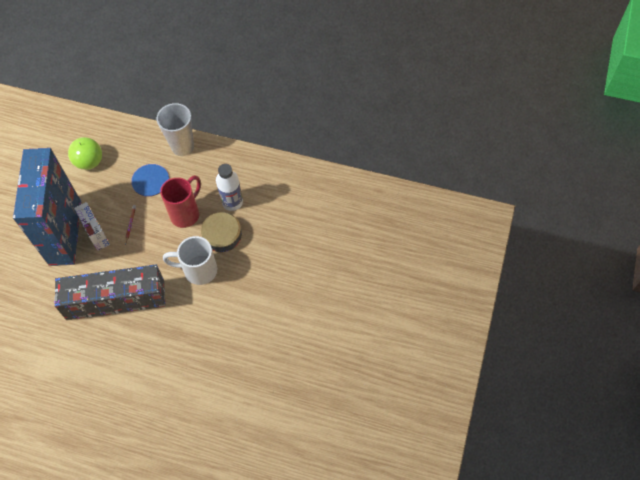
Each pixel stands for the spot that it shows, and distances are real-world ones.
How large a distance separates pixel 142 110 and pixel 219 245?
3.726ft

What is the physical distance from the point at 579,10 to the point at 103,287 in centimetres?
204.9

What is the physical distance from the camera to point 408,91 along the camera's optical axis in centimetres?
264.5

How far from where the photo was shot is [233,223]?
5.520 feet

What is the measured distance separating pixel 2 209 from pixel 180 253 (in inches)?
17.97

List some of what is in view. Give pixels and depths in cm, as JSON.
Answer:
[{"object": "box", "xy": [91, 226], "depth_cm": 165.1}, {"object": "can", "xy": [221, 231], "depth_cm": 167.4}]

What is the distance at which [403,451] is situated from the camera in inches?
58.48

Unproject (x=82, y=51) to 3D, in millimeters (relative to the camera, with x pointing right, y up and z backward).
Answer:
(-838, 665, -2757)

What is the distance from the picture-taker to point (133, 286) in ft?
5.160

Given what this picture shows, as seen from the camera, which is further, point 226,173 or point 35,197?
point 226,173

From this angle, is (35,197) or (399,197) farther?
(399,197)

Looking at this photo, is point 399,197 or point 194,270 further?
point 399,197

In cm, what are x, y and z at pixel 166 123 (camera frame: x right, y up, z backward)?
(-34.7, 26.3, -176.5)

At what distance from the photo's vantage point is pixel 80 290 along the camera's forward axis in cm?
157.1

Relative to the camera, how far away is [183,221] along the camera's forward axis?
5.559ft

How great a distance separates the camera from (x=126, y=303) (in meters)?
1.592

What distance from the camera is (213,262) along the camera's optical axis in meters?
1.624

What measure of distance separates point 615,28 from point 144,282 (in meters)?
2.006
